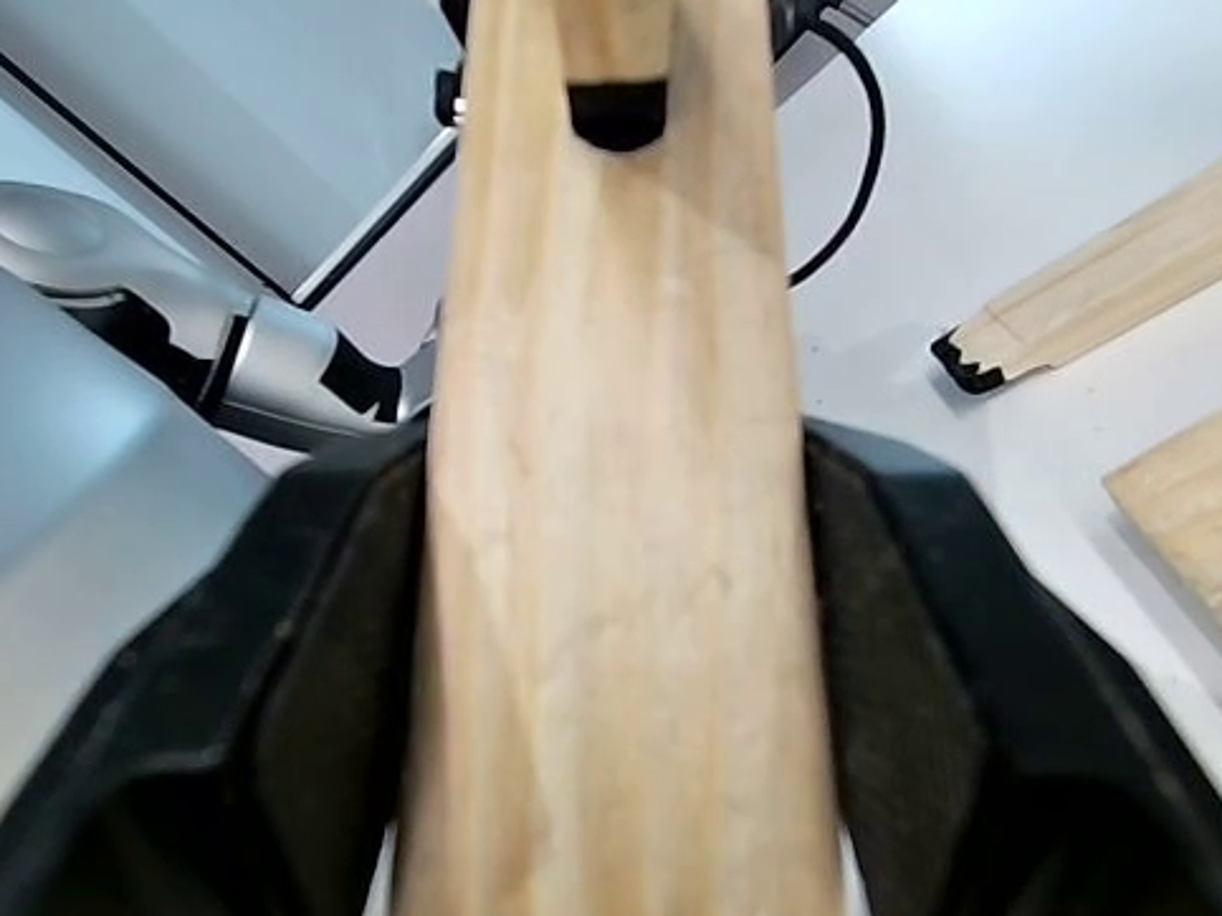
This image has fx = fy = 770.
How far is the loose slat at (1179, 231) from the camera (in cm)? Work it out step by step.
True size: about 3.5 cm
Opposite edges: (1160, 201), (1212, 285)
Apparent size = sqrt((1212 - 1160)^2 + (285 - 201)^2) = 99 px
Distance from the camera = focal length * true size / apparent size = 770 * 3.5 / 99 = 27.2 cm
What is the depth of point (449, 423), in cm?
8.3
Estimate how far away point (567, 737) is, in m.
0.070
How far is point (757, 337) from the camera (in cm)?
8.5
